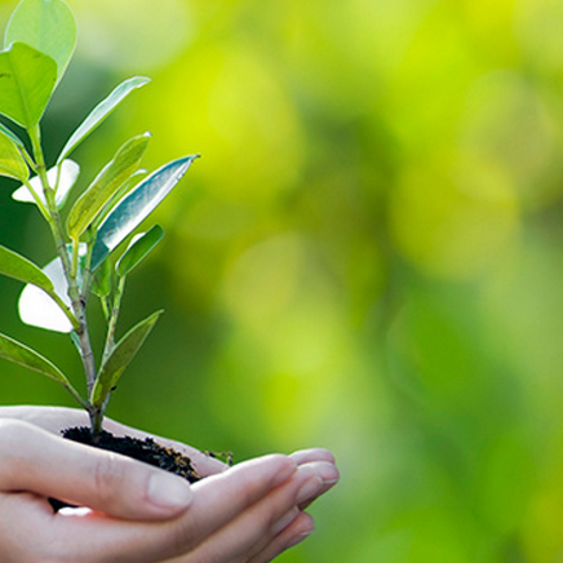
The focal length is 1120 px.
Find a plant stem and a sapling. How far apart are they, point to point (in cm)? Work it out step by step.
Plant stem: at (71, 280), depth ≈ 37.7 cm
Sapling: at (48, 187), depth ≈ 37.6 cm
Gap across the image ≈ 3.2 cm
Depth gap = 37.7 - 37.6 = 0.1 cm
Distance = √(gap across the image² + depth gap²) = √(3.2² + 0.1²) = 3.2 cm
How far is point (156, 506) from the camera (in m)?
0.312
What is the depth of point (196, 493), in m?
0.321
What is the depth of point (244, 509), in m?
0.330
